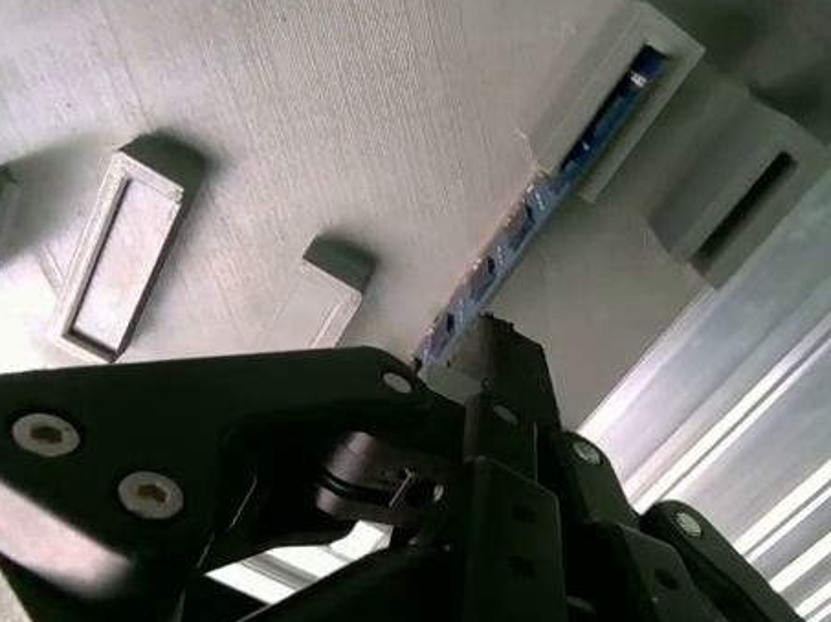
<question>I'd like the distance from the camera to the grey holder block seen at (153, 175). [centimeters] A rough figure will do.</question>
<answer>16</answer>
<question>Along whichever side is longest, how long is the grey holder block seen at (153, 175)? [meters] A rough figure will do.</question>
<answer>0.06</answer>
